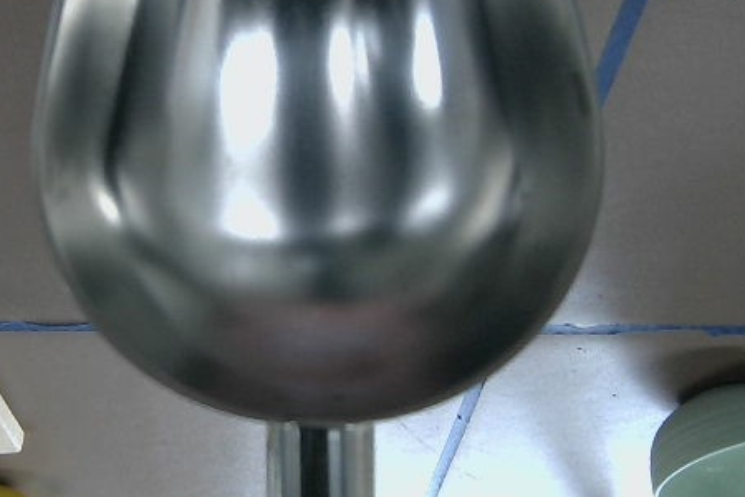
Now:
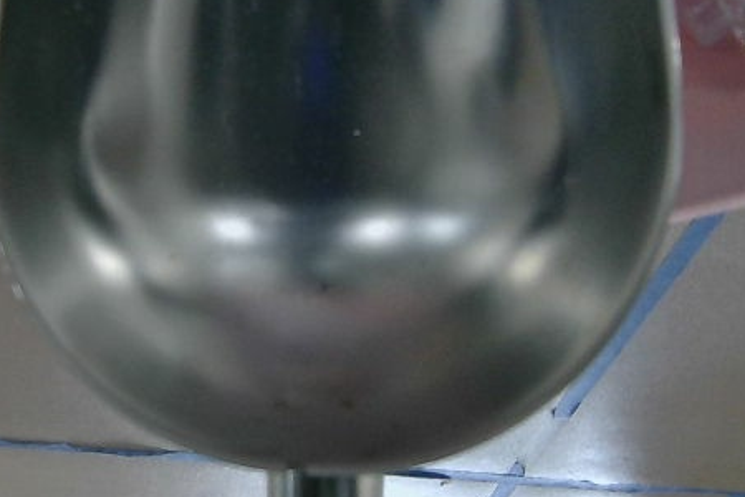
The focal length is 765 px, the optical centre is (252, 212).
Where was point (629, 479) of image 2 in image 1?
[608, 319]
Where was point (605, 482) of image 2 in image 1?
[586, 325]
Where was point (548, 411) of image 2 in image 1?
hidden
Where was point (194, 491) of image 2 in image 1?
hidden
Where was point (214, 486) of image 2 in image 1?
hidden
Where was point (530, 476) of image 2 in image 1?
hidden
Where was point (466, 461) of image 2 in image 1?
hidden
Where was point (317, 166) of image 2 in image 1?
moved
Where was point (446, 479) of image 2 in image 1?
hidden
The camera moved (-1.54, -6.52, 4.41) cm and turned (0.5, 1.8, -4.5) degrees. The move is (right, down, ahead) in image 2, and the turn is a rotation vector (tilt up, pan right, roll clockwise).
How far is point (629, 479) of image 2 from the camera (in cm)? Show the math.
Match in image 1: (608, 319)
Lens distortion: small
Corrected for the turn = (608, 319) rotated by (-0.5, -1.8, 4.5) degrees = (570, 351)
Shift in y = 351 − 479 = -128 px
Pixels from centre = 351 − 212 = 139 px
Depth = (focal length × move down − pixels from centre × move ahead) / shift = (765 × (-6.52) − 139 × 4.41) / (-128) = (-4987.8 − 612.99) / (-128) = -5600.79 / (-128) = 43.8 cm
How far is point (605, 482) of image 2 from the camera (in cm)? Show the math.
Match in image 1: (586, 325)
Lens distortion: small
Corrected for the turn = (586, 325) rotated by (-0.5, -1.8, 4.5) degrees = (548, 355)
Shift in y = 355 − 482 = -127 px
Pixels from centre = 355 − 212 = 143 px
Depth = (focal length × move down − pixels from centre × move ahead) / shift = (765 × (-6.52) − 143 × 4.41) / (-127) = (-4987.8 − 630.63) / (-127) = -5618.43 / (-127) = 44.2 cm
